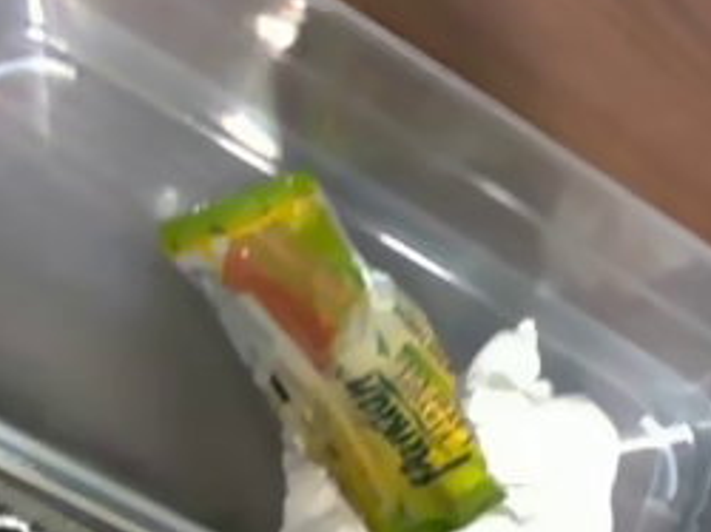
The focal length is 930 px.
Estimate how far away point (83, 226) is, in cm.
30.3
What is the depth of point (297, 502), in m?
0.271
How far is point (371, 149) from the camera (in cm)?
31.3
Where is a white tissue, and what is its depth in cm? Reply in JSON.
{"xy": [536, 513], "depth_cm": 30.1}
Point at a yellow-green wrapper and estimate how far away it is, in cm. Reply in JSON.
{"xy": [342, 391], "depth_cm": 28.2}
